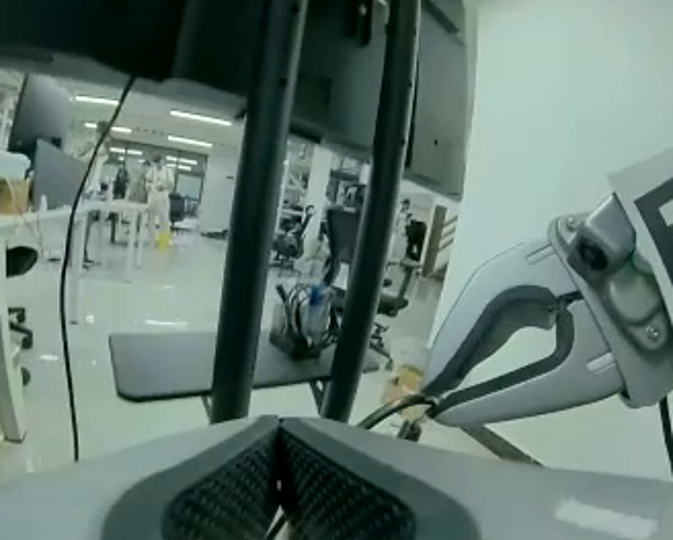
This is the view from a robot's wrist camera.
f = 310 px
Subtracting the depth of point [310, 56] from that of point [522, 331] gives 92.5 cm.
Looking through the camera, point [74, 302] is about 154.9 cm away.
In this image, the depth of point [294, 9] is roughly 28.1 cm.
In camera coordinates, point [493, 382] has a depth of 16.2 cm.
The estimated depth of point [267, 380] from the camera is 42.1 cm.
Point [294, 9] and point [310, 56] are 12.1 cm apart.
In the real scene, point [74, 302] and point [522, 331] are separated by 252.2 cm, point to point.
Along the camera's viewing axis, point [440, 391] is 17.3 cm out.
